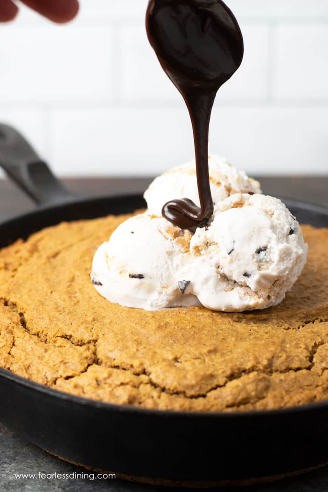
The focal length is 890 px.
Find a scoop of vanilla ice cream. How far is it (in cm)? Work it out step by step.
Position in the image: (245, 255)
Opposite edges: (198, 298), (289, 213)
Apparent size = √((289 − 198)² + (298 − 213)²) = 125 px
True size ≈ 6.0 cm
Distance = focal length × true size ÷ apparent size = 890 × 6.0 ÷ 125 = 42.7 cm
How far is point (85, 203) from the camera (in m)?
0.544
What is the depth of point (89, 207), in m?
0.545
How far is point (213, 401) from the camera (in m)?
0.396
